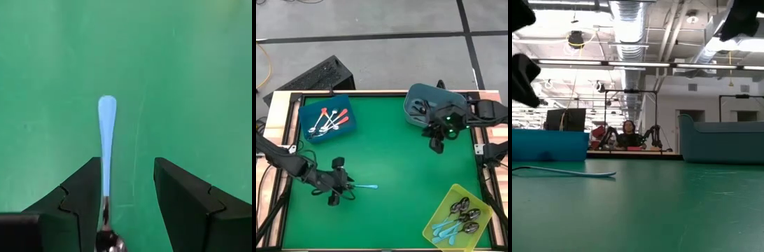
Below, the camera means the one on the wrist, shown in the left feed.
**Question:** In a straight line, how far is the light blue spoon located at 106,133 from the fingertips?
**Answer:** Approximately 3.9 inches

